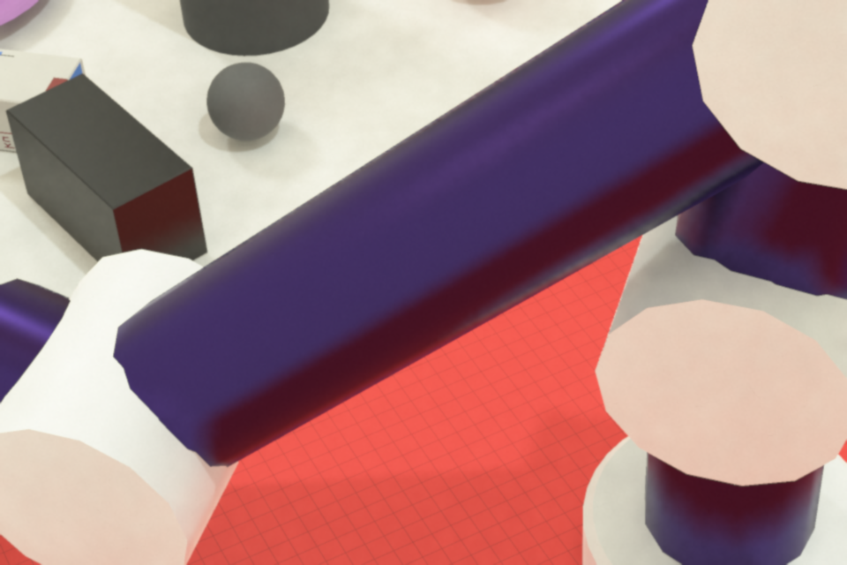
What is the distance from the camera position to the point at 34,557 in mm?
734

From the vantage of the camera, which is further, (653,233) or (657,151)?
(653,233)

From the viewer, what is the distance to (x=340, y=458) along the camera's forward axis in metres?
0.85

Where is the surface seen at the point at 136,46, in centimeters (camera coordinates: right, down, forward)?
(-16.9, -13.9, 108.7)

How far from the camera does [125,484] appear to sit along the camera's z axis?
2.227ft

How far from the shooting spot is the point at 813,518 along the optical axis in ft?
2.46

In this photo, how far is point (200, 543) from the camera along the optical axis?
0.82m

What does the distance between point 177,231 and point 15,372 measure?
0.729 ft

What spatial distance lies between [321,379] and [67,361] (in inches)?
4.10

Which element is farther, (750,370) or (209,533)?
(209,533)

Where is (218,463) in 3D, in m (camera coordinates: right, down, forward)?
(-0.078, 0.069, 0.705)

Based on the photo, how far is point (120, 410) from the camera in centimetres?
68.3

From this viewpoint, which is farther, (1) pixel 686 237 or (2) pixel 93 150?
(2) pixel 93 150

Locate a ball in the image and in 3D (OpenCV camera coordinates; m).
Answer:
[245, 101], at (-0.095, -0.097, 0.988)

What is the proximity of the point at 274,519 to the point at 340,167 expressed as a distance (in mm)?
242

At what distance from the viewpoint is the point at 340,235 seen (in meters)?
0.64

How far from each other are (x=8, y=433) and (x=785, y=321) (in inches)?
11.18

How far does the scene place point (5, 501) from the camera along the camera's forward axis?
0.71 metres
